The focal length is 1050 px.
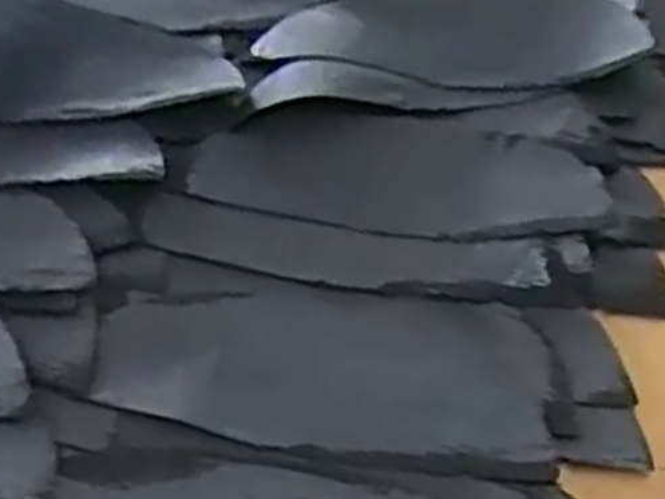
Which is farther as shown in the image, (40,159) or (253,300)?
(40,159)

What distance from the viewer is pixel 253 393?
29.1 cm

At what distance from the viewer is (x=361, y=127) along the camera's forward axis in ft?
1.16

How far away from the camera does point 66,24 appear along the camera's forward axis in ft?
1.31

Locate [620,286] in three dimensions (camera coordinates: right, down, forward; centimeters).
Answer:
(8.4, 1.1, 30.0)

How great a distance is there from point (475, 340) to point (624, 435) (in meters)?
0.05

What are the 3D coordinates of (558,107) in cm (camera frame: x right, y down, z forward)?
(7.5, -4.7, 34.5)

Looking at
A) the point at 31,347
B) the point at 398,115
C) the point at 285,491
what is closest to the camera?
the point at 285,491

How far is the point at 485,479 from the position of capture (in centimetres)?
26.7

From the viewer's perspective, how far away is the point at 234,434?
285 mm

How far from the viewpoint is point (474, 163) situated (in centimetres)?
33.4

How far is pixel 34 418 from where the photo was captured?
0.971ft

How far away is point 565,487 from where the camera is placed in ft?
0.86

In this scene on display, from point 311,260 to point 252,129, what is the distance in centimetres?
6.1

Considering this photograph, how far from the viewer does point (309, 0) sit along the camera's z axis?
1.305 ft

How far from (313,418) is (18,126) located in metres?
0.16

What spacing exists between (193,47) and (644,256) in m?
0.18

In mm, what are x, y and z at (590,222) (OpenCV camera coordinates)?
(76, -8, 305)

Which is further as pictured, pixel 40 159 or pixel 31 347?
pixel 40 159

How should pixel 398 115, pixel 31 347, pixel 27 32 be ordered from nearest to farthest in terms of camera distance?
pixel 31 347 < pixel 398 115 < pixel 27 32

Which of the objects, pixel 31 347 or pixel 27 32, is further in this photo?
pixel 27 32

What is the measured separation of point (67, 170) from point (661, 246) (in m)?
0.19

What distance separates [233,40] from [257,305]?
119 millimetres
